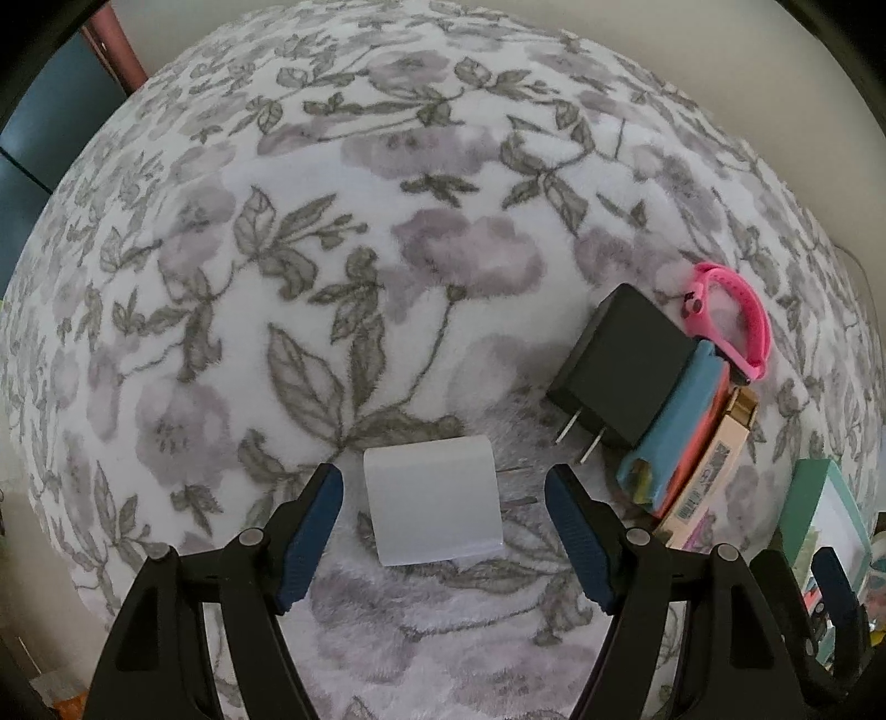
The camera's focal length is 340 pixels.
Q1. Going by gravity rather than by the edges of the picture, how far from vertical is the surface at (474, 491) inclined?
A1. 88°

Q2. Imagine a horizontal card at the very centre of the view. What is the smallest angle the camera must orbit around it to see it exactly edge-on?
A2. 78°

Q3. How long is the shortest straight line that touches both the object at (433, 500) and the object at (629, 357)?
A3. 0.029 metres

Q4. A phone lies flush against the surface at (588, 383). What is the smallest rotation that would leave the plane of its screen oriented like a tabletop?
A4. 5°

